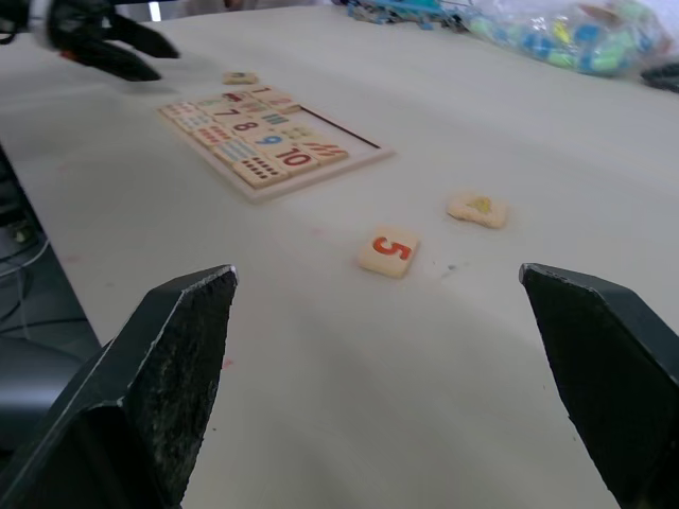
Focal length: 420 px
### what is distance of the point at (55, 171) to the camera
295mm

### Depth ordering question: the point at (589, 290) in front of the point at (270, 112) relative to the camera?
yes

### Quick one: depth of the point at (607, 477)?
70mm

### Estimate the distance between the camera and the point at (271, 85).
461mm

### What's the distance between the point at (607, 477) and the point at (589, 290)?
33mm

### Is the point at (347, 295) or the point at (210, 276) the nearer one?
the point at (210, 276)

